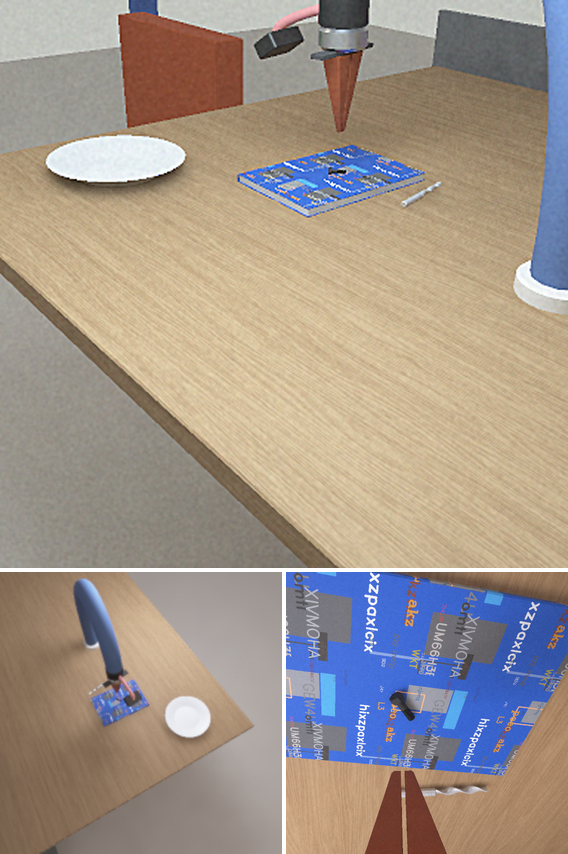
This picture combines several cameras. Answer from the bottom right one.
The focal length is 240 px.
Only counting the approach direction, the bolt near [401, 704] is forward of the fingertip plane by 2 inches.
